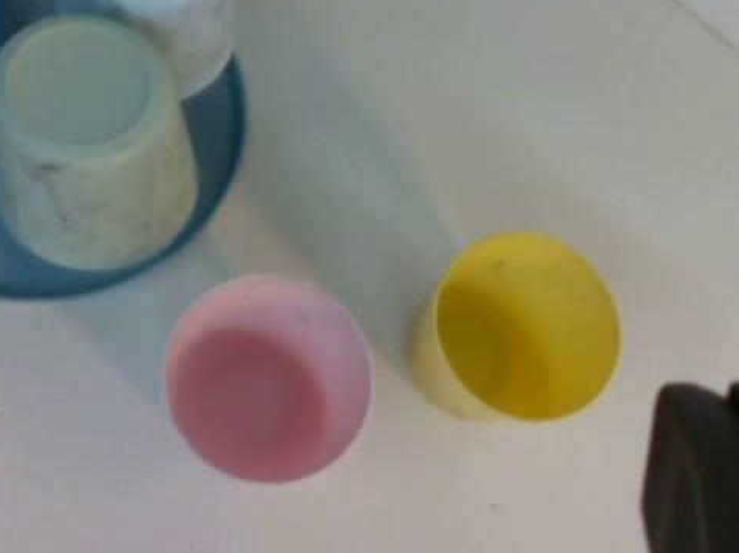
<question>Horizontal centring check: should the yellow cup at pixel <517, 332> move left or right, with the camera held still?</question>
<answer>left</answer>
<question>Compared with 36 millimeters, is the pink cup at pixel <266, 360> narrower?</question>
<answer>no</answer>
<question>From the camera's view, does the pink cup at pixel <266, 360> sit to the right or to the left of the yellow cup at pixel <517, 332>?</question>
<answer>left</answer>
